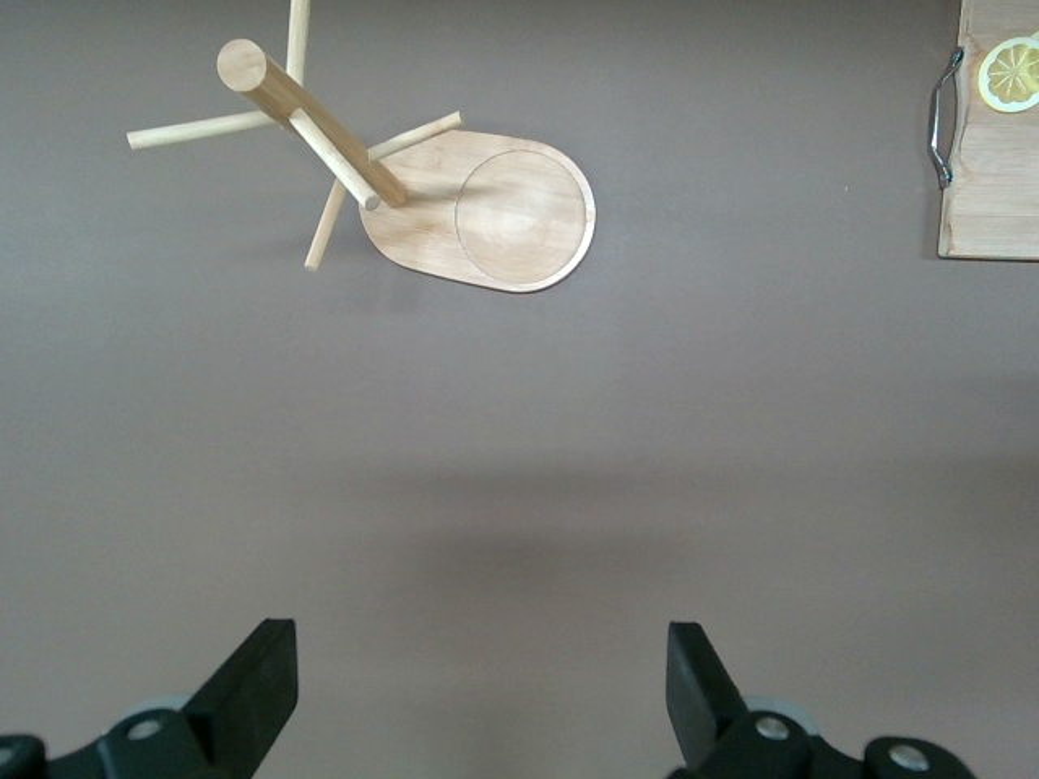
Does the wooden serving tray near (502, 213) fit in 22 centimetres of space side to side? Yes.
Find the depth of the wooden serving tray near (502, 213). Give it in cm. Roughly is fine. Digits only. 57
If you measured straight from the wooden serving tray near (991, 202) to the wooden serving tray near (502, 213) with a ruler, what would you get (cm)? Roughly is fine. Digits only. 43
